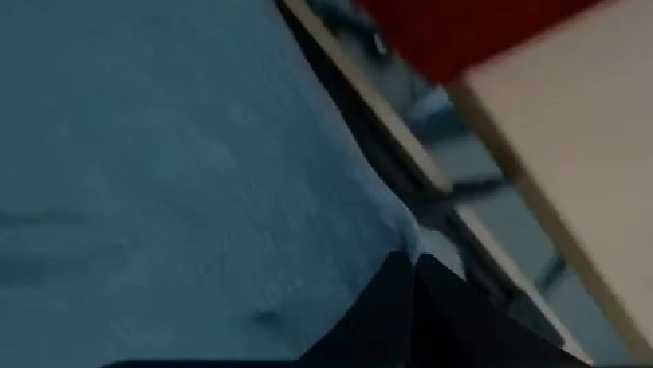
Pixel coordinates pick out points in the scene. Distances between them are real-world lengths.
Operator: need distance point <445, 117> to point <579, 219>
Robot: 121 mm
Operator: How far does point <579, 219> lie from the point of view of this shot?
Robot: 286 mm
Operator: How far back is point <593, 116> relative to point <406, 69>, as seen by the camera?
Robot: 42 mm
